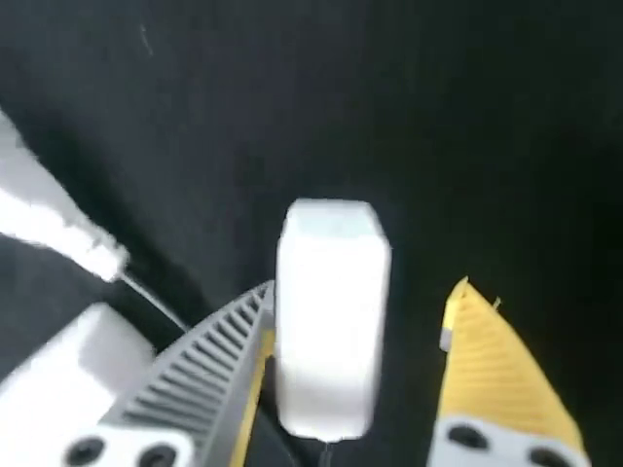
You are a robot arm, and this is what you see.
Tell me the distance from the camera to the white plug at x=330, y=315.
=> 99 mm
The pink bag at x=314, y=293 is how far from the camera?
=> This photo doesn't show any pink bag.
Tell me how far into the scene pixel x=421, y=373 sits, measured from the camera.
=> 129 mm
